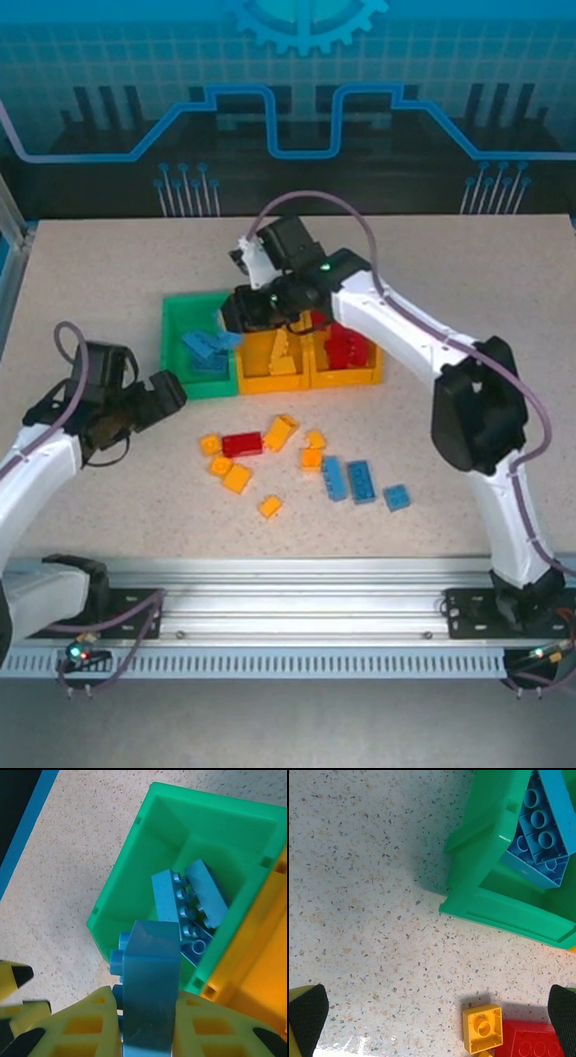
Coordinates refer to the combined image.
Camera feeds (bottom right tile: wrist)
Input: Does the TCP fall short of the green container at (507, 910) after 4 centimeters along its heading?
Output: yes
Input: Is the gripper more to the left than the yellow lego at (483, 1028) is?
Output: yes
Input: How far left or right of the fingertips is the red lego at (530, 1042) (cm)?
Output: 7.8 centimeters right
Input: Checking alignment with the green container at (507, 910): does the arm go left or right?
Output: right
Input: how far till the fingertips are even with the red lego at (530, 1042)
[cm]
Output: ~5.6 centimeters
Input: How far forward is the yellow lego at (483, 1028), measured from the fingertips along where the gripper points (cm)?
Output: ~5.9 centimeters
